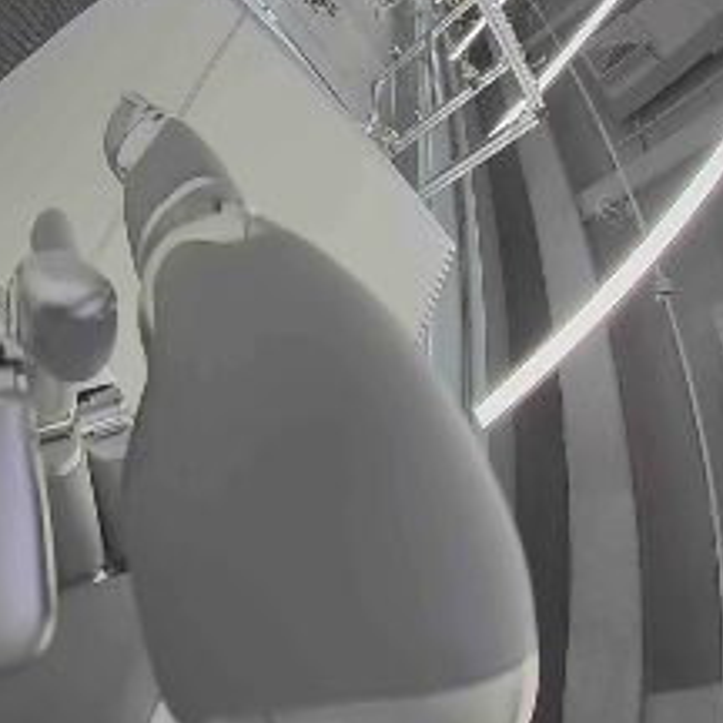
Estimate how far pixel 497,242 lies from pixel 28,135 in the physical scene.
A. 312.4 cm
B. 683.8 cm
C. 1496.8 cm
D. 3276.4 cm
A. 312.4 cm
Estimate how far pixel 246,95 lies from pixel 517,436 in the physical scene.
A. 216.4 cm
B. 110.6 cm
A. 216.4 cm
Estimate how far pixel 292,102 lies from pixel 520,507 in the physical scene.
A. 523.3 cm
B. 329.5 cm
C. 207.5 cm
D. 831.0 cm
C. 207.5 cm
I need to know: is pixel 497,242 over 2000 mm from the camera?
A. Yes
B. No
A. Yes
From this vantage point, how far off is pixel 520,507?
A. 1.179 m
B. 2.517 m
B. 2.517 m
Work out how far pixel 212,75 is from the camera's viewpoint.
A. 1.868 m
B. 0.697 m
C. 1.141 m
C. 1.141 m
